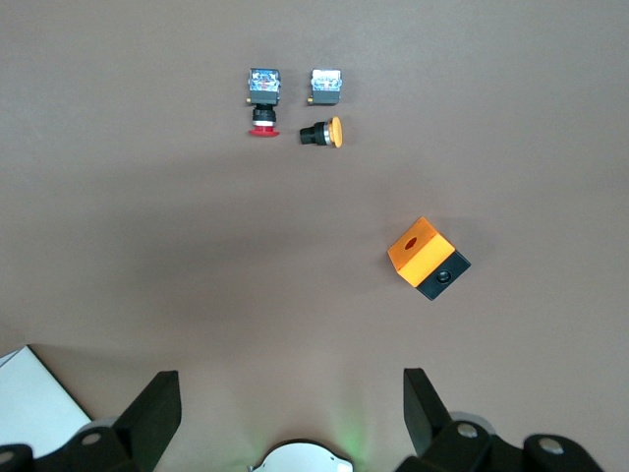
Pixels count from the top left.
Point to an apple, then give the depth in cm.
I can't spot any apple.
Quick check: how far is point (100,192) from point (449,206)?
48.4 cm
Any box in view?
yes
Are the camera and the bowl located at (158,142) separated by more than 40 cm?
I can't find the bowl in this picture.
